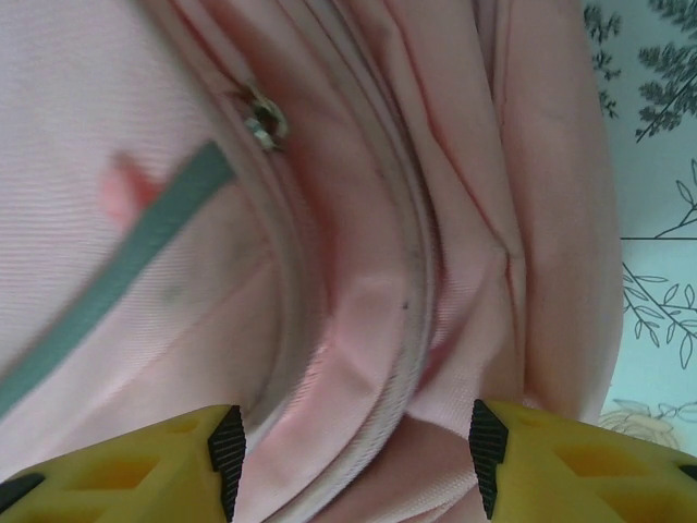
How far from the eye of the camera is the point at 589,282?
0.102 m

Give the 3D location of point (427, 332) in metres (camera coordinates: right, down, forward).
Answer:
(0.019, 0.018, 0.105)

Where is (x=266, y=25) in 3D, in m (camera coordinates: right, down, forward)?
(-0.019, -0.053, 0.094)

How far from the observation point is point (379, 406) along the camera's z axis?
107mm

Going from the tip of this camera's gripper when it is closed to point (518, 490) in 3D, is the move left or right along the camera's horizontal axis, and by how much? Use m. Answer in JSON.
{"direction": "right", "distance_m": 0.026}

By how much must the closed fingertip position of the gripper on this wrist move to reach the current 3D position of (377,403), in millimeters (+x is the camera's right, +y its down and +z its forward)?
(5, 0, 14)

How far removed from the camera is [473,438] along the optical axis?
0.304 ft

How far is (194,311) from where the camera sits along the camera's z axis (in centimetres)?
11.2

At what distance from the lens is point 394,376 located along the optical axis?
10.6 centimetres

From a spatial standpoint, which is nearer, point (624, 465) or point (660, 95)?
point (624, 465)

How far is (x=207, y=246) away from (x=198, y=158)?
0.85 inches

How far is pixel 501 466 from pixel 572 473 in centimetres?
1.8

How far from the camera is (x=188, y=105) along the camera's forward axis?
97 mm

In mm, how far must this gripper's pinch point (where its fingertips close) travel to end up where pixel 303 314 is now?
30

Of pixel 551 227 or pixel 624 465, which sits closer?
pixel 624 465

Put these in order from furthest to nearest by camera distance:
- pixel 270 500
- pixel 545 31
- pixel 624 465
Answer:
pixel 270 500 > pixel 545 31 > pixel 624 465

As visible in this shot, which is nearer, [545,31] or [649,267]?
[545,31]

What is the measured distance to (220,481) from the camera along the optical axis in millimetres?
80

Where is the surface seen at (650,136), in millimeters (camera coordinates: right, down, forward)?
(78, -32, 109)

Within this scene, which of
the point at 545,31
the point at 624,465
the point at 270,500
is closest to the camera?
the point at 624,465

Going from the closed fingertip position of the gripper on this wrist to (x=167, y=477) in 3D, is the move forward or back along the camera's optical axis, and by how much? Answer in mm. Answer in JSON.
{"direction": "back", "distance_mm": 32}

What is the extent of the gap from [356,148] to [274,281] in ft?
0.125

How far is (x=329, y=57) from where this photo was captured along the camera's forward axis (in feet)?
0.312

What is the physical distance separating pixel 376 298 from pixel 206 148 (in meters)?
0.054

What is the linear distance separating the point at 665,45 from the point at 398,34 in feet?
0.221

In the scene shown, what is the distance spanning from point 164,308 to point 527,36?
0.112 metres

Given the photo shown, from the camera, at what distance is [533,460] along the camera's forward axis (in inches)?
2.55
